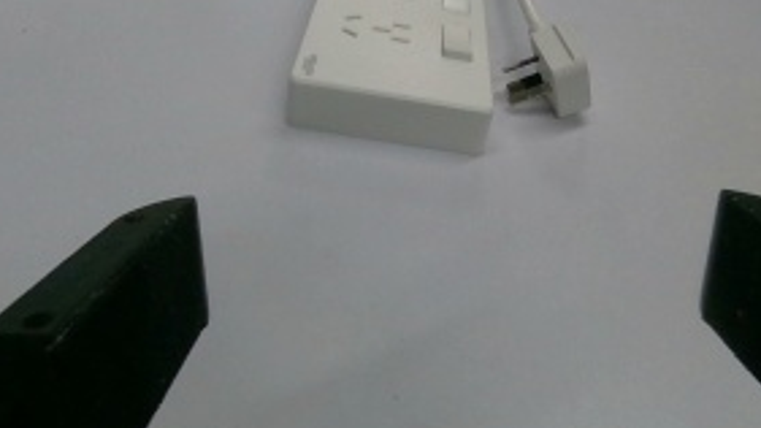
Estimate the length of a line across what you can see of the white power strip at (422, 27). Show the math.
Real span: about 8.2 cm
Endpoints: (315, 10), (486, 38)
Apparent span = sqrt((486 - 315)^2 + (38 - 10)^2) = 173 px
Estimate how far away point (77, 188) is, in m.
0.213
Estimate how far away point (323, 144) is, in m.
0.249
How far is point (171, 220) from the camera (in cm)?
8.6
